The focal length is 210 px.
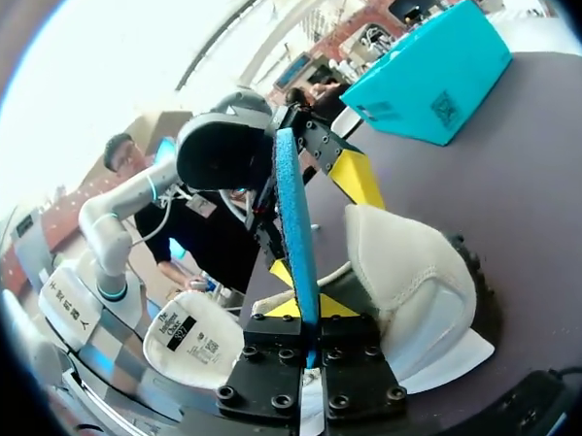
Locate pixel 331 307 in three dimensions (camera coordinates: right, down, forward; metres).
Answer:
(0.020, 0.045, 0.094)

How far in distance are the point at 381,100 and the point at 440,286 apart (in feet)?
1.068

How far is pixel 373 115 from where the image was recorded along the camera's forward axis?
39.5 cm

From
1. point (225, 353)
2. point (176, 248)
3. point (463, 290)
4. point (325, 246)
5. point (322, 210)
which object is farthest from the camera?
point (176, 248)

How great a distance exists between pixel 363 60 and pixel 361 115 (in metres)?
5.577

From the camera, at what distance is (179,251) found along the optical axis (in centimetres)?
185.7

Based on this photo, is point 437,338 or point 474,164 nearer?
point 437,338

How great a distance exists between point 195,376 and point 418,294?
0.560 feet

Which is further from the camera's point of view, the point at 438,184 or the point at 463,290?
the point at 438,184

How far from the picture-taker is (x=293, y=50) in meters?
5.083

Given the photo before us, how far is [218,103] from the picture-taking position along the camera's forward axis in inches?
7.87

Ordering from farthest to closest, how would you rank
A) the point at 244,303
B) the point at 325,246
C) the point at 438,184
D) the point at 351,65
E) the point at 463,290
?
the point at 351,65 → the point at 244,303 → the point at 325,246 → the point at 438,184 → the point at 463,290

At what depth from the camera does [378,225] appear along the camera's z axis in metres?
0.068

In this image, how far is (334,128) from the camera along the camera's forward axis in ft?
4.822

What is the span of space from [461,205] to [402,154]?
7.54 inches

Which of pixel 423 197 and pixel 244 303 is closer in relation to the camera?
pixel 423 197

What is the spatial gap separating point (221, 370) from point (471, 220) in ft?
0.845

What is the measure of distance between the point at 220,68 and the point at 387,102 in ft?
25.330

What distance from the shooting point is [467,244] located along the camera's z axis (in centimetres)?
12.4

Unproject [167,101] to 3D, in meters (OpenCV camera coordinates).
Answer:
(-4.195, -3.799, 5.047)

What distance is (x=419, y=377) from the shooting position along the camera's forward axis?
9.0cm

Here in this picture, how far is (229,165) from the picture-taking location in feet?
0.559

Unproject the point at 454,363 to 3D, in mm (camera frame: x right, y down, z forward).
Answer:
(104, 98, 75)
